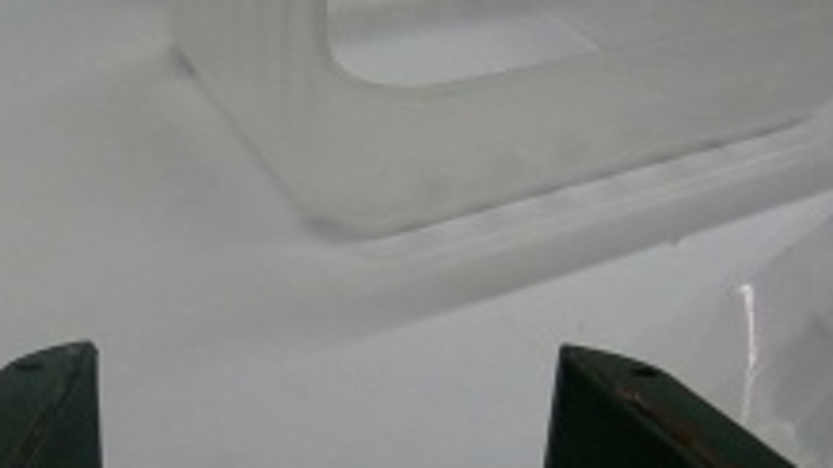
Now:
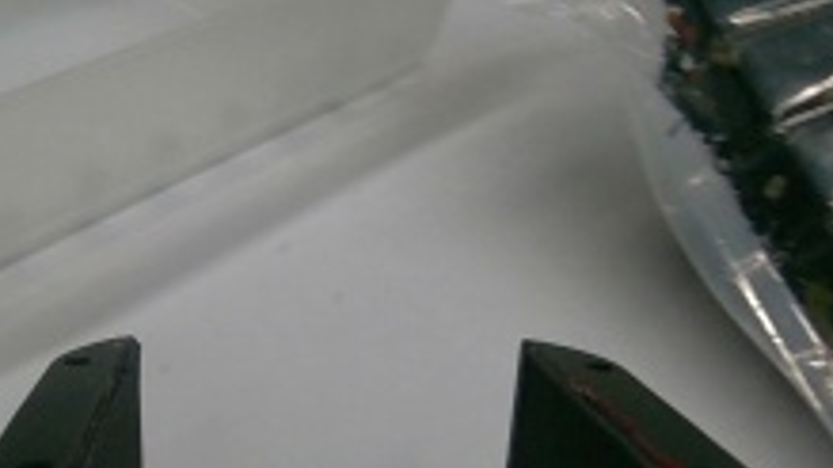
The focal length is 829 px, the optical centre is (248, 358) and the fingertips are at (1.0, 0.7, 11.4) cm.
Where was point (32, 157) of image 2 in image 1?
[478, 137]
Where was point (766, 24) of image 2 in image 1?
out of view
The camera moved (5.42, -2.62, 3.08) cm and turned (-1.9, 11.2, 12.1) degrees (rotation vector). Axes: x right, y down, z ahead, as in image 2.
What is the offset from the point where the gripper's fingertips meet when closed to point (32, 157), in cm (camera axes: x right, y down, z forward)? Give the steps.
In image 1: (478, 137)
Lens distortion: small
Corrected for the turn = (478, 137) rotated by (1.9, -11.2, -12.1) degrees = (260, 88)
Disparity in x = 260 - 32 = 228 px
Pixels from centre = 260 - 248 = 12 px
Depth = (focal length × move right - pixels from centre × move ahead) / disparity = (829 × 5.42 - 12 × 3.08) / 228 = (4493.18 - 36.96) / 228 = 4456.22 / 228 = 19.5 cm
Right of the camera = (x - centre x) × depth / focal length = (32 - 248) × 19.5 / 829 = -5.1 cm
Down from the camera = (y - centre y) × depth / focal length = (157 - 358) × 19.5 / 829 = -4.7 cm
From the fingertips = (right, down, depth) - fingertips = (-5.1, -4.7, 19.5) - (1.0, 0.7, 11.4) = (-6.1, -5.4, 8.1) cm
Between the fingers? no
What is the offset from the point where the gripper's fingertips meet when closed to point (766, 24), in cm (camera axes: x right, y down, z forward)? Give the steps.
In image 1: out of view, so can't triangulate
Depth ≈ 19.8 cm
Right of the camera ≈ 12.5 cm
Down from the camera ≈ -8.1 cm
From the fingertips = (right, down, depth) - fingertips = (12.5, -8.1, 19.8) - (1.0, 0.7, 11.4) = (11.5, -8.8, 8.4) cm
Between the fingers? no
